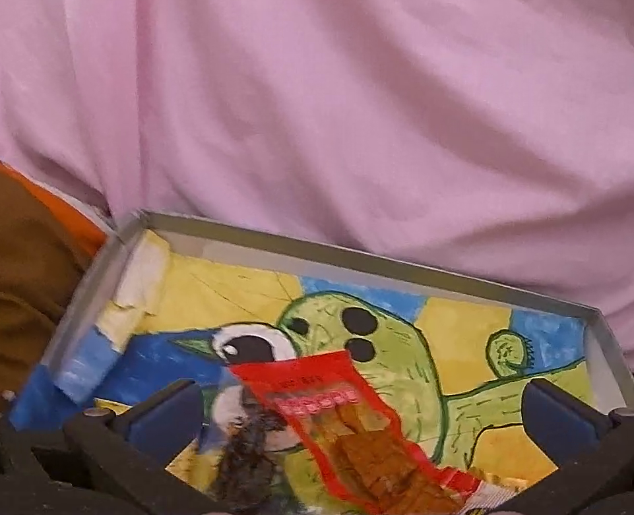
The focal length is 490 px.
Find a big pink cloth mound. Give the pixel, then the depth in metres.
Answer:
(357, 40), 0.302 metres

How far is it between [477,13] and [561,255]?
0.19 metres

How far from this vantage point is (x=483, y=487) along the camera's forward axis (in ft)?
0.68

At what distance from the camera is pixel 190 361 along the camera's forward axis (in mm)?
273

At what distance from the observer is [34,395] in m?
0.20

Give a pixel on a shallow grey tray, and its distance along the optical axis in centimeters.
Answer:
[610, 364], 30.5 centimeters

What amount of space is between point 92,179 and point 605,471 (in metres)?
0.32

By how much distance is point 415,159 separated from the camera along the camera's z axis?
0.32 metres

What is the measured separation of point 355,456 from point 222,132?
0.718 ft

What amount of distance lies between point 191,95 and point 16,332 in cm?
18.8

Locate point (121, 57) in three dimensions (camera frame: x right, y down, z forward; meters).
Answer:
(-0.130, -0.131, 0.287)

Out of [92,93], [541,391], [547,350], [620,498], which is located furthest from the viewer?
[547,350]

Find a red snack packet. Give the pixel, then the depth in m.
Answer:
(350,430), 0.242 m

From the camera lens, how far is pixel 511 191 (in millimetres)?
319

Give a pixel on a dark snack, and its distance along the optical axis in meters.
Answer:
(245, 456), 0.229 meters

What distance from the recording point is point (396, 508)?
0.639 ft

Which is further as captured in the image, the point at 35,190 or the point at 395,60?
the point at 395,60

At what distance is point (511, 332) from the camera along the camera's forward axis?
33.3 cm

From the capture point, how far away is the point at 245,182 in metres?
0.33

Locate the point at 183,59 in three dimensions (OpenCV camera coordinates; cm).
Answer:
(-9.1, -13.2, 30.5)

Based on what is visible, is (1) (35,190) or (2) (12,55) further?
(2) (12,55)
